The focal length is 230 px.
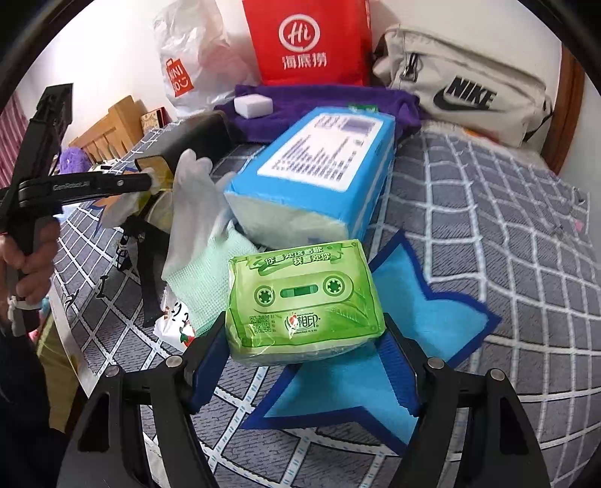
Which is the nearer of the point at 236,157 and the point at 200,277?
the point at 200,277

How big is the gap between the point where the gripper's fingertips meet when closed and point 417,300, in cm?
7.2

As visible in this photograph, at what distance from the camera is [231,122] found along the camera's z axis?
0.273 metres

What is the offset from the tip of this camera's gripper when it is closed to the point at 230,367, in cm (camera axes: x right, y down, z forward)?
(-4.9, 3.4, 0.0)

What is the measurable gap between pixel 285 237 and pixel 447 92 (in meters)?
0.376

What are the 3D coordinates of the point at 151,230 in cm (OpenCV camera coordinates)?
(-14.4, -2.3, 18.0)

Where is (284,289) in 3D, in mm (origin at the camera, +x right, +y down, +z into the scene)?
(-10, 15, 104)

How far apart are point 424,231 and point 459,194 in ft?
0.215

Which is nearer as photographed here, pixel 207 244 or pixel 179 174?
pixel 207 244

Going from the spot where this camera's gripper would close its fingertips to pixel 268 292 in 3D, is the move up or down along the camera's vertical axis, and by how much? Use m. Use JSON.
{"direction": "up", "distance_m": 0.020}

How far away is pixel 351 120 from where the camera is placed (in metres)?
0.181

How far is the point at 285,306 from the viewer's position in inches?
3.96

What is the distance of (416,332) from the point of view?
4.83 inches

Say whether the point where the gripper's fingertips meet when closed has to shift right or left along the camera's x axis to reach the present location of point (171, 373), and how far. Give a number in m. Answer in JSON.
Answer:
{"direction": "left", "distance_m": 0.046}

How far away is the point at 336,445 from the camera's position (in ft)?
0.297

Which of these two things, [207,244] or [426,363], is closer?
[426,363]

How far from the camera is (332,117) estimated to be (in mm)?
189

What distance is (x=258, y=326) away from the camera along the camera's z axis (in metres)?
0.097

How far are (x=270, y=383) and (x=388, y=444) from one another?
0.077 meters

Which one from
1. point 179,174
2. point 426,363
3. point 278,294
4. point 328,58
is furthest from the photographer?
point 328,58

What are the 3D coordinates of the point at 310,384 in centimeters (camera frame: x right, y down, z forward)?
(0.3, 7.2, 11.6)

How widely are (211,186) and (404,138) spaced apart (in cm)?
24.6

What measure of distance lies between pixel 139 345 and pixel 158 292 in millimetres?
49

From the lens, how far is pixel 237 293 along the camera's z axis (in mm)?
105

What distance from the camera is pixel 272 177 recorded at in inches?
5.62

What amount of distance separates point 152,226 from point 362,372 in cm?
20.8

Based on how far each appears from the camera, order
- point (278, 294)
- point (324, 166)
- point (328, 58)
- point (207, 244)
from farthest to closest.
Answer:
point (328, 58) > point (207, 244) > point (324, 166) > point (278, 294)
